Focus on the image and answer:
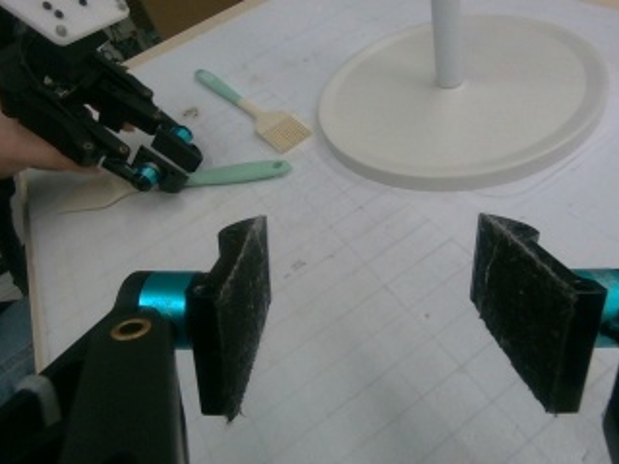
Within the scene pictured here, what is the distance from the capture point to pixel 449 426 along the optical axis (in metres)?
0.176

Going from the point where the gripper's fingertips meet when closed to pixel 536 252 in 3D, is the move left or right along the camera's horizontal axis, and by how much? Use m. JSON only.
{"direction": "right", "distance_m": 0.030}

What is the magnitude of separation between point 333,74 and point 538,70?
163 millimetres

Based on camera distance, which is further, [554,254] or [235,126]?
[235,126]

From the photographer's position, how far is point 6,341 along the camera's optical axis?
378mm

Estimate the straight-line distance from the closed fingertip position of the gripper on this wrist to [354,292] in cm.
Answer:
12.4

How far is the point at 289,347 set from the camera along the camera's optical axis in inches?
8.77

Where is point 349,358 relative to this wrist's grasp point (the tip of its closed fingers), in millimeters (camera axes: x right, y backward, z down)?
(6, -97, 57)

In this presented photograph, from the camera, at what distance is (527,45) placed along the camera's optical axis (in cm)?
31.6

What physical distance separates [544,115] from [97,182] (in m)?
0.362

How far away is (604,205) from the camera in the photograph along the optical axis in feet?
0.727

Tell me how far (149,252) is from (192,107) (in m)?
0.185

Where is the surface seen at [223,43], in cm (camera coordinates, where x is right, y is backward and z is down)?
(-10.3, -50.9, -22.7)

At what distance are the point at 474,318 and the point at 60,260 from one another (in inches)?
11.70

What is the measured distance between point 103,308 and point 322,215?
15.5 centimetres

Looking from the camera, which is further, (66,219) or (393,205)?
(66,219)

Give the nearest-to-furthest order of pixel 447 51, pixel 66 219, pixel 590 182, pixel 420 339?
pixel 420 339, pixel 590 182, pixel 447 51, pixel 66 219

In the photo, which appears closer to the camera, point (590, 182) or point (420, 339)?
point (420, 339)

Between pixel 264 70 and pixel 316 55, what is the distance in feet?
0.183

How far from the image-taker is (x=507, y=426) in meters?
0.170

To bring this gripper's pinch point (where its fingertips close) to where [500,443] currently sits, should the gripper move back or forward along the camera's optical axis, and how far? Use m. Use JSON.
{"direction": "forward", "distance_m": 0.055}

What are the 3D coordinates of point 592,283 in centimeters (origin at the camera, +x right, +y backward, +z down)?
(4.7, -6.7, 0.9)

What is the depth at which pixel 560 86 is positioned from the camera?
0.276 metres

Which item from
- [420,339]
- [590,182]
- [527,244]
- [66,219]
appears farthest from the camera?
[66,219]

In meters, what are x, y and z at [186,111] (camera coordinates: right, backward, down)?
(-0.121, -0.422, -0.120)

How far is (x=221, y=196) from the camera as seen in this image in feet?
1.049

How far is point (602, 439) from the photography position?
15.7 centimetres
